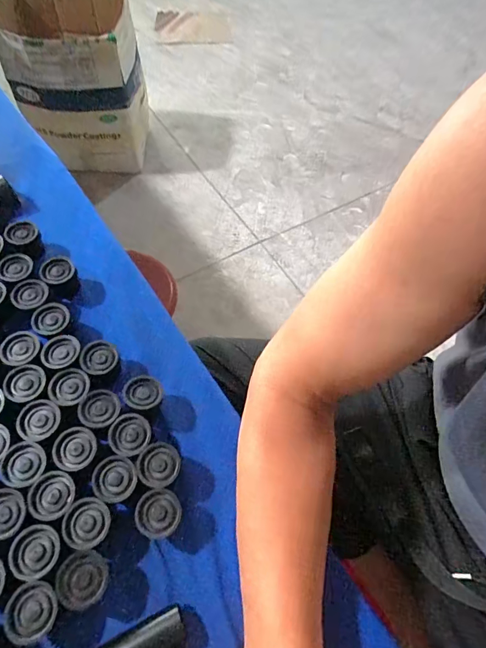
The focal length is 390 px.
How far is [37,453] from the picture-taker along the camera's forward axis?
319 mm

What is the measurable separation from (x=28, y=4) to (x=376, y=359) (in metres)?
1.35

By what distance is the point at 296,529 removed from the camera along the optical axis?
28.6 centimetres

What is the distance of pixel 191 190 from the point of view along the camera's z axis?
54.49 inches

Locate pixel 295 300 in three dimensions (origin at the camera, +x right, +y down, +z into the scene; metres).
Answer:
(0.171, -0.076, 1.268)

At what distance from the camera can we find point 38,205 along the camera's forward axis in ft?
1.54

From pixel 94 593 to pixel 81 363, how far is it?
0.591 ft

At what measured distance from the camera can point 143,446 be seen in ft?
1.08

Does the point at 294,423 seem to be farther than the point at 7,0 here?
No

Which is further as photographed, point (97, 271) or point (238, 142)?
point (238, 142)

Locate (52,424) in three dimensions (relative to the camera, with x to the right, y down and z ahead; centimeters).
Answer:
(-16.4, 8.7, 33.0)

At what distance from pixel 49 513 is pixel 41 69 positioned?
115.1cm

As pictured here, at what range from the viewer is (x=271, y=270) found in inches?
50.64

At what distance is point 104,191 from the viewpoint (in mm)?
1413

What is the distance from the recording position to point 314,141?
1581mm

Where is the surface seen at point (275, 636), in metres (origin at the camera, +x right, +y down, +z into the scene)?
(0.021, 0.202, 0.255)

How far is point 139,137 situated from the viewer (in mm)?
1274

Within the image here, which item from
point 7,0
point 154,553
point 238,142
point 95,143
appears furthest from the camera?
point 238,142

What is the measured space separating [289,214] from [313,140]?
1.374ft

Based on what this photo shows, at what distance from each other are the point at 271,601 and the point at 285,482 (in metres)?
0.07

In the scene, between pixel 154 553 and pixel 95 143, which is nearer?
pixel 154 553

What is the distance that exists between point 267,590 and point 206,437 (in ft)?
0.44

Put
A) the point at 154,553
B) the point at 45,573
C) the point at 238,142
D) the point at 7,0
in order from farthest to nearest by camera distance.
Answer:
the point at 238,142 > the point at 7,0 > the point at 154,553 > the point at 45,573
